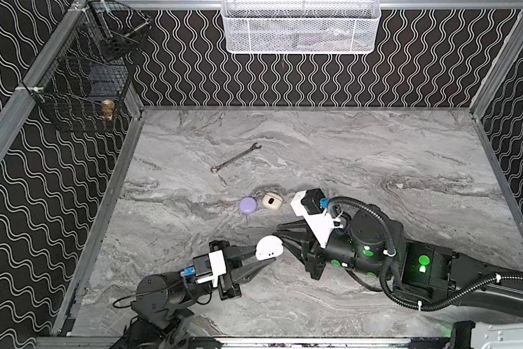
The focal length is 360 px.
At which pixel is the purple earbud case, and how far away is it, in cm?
(247, 204), 98.0 cm
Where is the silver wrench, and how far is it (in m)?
(213, 169), 1.069 m
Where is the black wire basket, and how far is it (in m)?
(90, 80), 0.927 m
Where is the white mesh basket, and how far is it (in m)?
(309, 23), 1.036 m
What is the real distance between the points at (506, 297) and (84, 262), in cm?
96.4
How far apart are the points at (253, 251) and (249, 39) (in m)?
0.537
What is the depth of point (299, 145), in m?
1.133
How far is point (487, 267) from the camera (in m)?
0.493
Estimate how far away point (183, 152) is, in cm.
111.6
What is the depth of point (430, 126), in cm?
118.9
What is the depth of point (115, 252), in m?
0.911
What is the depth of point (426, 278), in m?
0.507
